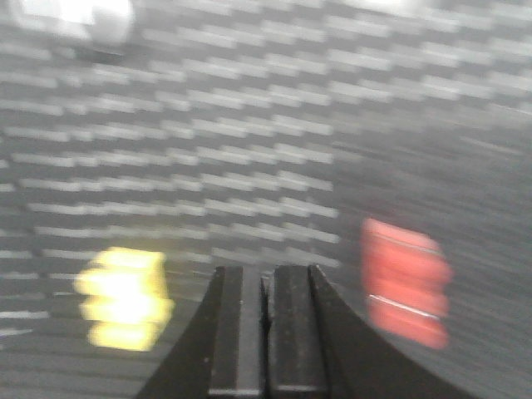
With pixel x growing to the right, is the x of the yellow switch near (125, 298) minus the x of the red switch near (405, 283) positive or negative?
Negative
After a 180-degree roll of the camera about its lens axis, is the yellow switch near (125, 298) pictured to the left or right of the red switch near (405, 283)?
Right
